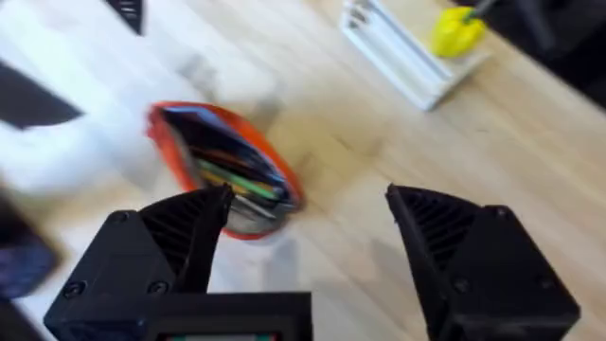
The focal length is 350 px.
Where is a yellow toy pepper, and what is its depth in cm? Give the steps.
Position in the image: (459, 28)
Edges: (437, 23), (476, 42)
Span in pixels = √((476 - 437)² + (42 - 23)²) = 43 px
Physical span ≈ 5.5 cm
Distance = focal length × physical span / span in pixels = 350 × 5.5 / 43 = 44.8 cm
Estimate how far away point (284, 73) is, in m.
0.536
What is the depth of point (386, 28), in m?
0.520
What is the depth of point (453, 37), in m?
0.445
